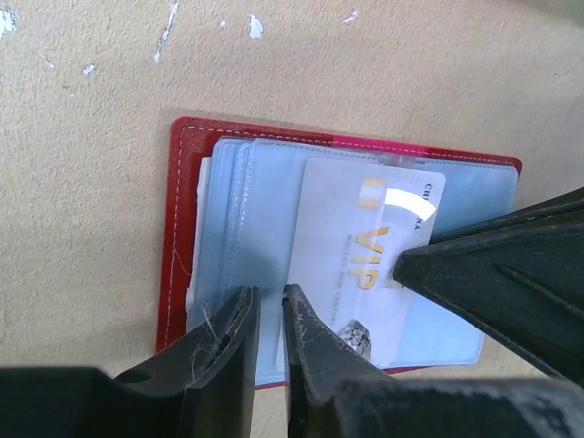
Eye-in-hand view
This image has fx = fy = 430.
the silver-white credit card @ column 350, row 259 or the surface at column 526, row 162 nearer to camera The silver-white credit card @ column 350, row 259.
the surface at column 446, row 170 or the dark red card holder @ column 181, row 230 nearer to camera The dark red card holder @ column 181, row 230.
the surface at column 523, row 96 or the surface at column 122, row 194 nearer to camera The surface at column 122, row 194.
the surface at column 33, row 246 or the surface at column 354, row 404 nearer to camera The surface at column 354, row 404.
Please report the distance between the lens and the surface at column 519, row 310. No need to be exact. 15 centimeters.
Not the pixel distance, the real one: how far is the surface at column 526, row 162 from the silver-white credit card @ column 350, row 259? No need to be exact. 11 centimeters.
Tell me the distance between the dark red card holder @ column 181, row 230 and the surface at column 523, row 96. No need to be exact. 17 centimeters.
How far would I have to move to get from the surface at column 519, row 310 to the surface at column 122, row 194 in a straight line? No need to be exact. 14 centimeters.
